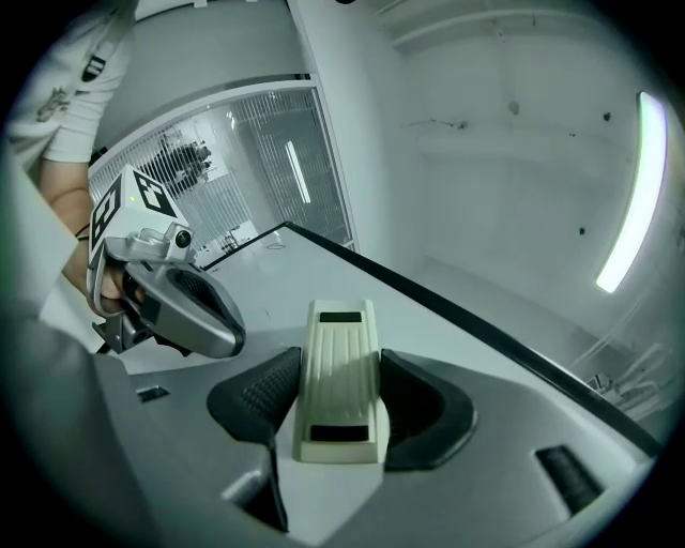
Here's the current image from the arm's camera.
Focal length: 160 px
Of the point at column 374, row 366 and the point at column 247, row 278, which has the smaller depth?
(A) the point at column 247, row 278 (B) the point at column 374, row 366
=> B
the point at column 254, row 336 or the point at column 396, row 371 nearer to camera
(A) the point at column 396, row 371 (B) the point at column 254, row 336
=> A
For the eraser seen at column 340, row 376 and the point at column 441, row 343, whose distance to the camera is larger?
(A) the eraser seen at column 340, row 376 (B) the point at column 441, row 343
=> B
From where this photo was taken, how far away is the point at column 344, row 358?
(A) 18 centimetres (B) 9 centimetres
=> B
